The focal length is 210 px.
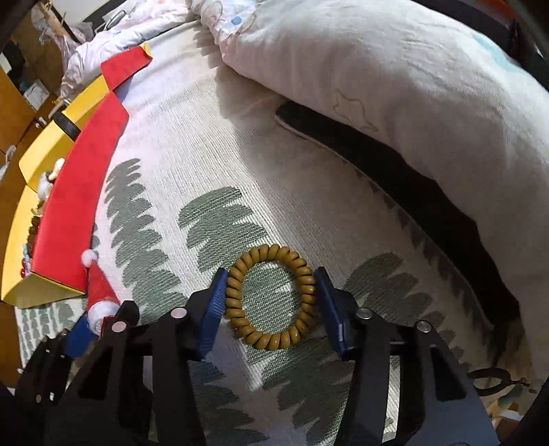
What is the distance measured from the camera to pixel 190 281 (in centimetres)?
11.8

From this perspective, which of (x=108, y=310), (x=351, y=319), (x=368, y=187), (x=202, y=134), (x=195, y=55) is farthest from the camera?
(x=195, y=55)

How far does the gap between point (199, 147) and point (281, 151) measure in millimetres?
71

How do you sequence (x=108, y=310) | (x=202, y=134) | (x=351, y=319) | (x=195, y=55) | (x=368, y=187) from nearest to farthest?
(x=351, y=319)
(x=108, y=310)
(x=368, y=187)
(x=202, y=134)
(x=195, y=55)

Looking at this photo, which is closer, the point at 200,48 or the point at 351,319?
the point at 351,319

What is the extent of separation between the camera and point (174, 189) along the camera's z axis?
0.493ft

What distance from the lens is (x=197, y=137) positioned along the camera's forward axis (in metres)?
0.175

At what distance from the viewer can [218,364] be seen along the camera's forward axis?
9.4cm

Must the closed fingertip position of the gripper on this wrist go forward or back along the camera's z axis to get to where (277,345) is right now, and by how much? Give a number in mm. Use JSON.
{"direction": "back", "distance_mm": 36}

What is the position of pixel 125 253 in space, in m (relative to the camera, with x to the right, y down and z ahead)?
(-0.109, 0.025, 0.130)

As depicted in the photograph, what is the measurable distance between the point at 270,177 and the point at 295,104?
0.082 metres

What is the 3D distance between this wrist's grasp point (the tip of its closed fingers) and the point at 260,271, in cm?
1.5

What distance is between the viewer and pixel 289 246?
4.89 inches

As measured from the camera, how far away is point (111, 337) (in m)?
0.055

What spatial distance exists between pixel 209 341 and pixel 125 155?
0.210 m

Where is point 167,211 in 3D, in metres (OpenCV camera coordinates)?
(-0.075, -0.007, 0.142)

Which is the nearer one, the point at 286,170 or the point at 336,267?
the point at 336,267

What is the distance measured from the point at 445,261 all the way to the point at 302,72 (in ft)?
0.507

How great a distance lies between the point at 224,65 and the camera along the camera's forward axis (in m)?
0.211

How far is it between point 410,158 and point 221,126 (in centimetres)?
15.8

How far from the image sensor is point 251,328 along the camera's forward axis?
0.322ft

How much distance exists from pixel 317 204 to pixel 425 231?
0.263 ft

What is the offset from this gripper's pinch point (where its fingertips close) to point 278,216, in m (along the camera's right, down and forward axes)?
(0.004, -0.039, 0.003)

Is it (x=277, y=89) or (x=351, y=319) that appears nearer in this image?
(x=351, y=319)

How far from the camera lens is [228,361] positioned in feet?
0.311

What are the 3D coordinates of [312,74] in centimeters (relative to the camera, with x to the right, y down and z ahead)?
(2.4, -8.5, 10.0)

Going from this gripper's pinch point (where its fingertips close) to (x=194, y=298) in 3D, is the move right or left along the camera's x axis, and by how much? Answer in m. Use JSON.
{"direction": "left", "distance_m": 0.036}
